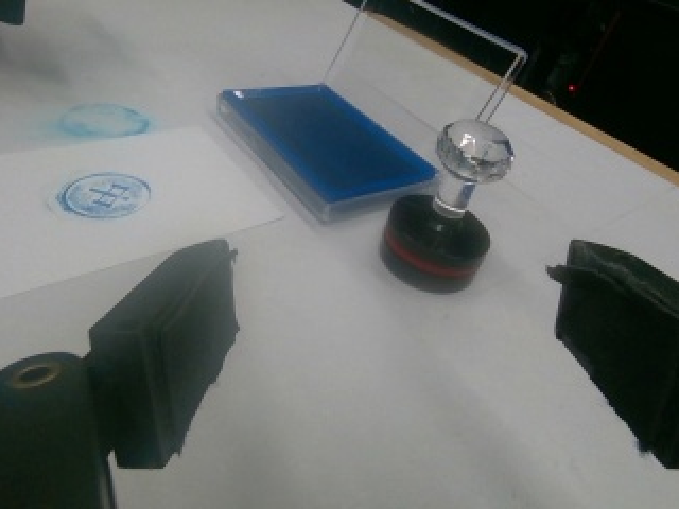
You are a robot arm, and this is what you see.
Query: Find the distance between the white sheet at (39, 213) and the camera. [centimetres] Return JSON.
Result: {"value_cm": 21.6}
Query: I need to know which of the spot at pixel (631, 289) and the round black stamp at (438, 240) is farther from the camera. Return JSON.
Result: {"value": "round black stamp at (438, 240)"}
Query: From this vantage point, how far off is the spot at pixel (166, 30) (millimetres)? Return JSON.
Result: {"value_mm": 425}
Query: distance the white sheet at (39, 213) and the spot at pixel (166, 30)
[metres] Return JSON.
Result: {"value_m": 0.280}
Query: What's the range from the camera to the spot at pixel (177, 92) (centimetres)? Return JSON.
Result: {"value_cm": 33.5}
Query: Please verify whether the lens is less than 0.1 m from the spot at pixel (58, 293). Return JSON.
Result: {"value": false}
